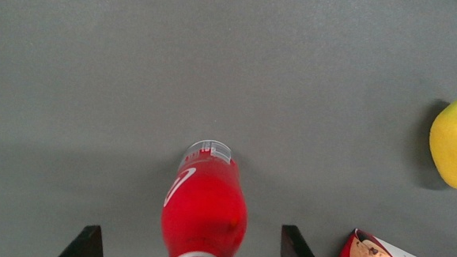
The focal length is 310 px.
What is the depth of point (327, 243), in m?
0.31
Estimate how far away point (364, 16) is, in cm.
26.9
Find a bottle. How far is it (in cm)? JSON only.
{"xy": [202, 230], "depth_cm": 15.2}
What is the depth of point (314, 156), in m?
0.29
